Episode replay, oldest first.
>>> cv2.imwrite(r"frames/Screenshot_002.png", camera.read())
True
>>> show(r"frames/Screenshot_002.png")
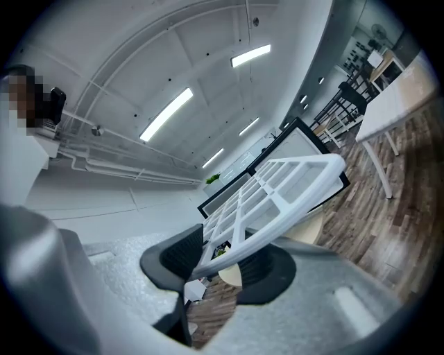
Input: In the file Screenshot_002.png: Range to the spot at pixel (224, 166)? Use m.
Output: 5.37 m
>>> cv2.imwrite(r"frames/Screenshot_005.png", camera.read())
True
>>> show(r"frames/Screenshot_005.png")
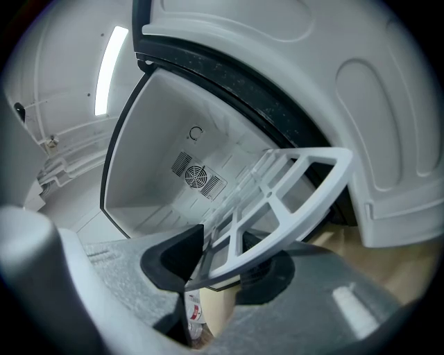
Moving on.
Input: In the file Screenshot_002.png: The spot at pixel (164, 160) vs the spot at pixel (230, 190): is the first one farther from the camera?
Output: Yep
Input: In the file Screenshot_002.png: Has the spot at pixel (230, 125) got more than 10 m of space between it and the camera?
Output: Nope
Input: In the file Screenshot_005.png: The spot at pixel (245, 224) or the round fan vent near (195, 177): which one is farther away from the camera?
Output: The round fan vent near (195, 177)
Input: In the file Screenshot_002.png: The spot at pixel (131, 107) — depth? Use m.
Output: 1.57 m
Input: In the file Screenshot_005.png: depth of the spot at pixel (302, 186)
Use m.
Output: 0.15 m
